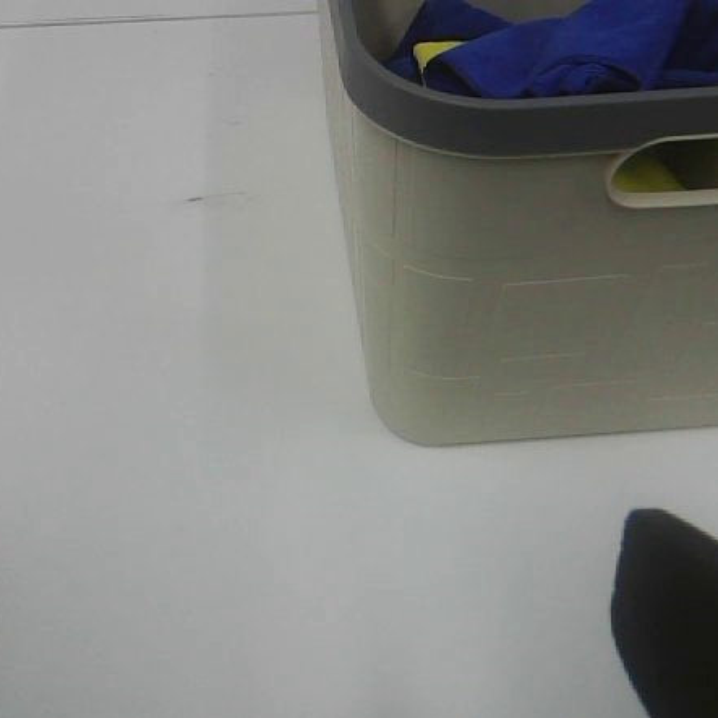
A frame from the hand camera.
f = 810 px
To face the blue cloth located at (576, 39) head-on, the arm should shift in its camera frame up.
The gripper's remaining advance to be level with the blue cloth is 34.3 cm.
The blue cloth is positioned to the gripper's right.
